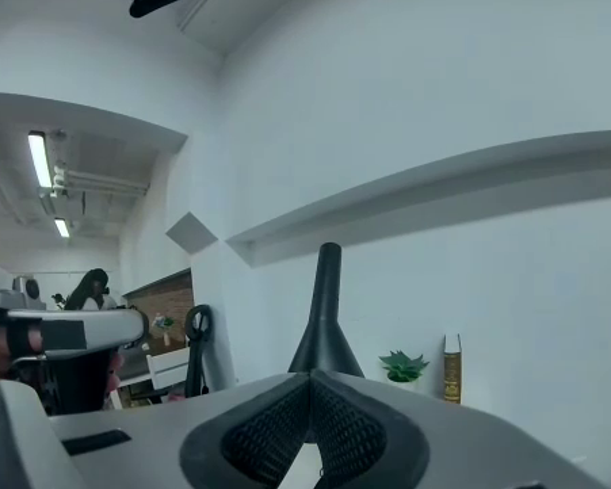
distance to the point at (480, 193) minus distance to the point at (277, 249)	-48.6 centimeters
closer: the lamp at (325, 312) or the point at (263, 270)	the lamp at (325, 312)
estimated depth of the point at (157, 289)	229.4 centimeters
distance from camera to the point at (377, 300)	67.9 centimeters
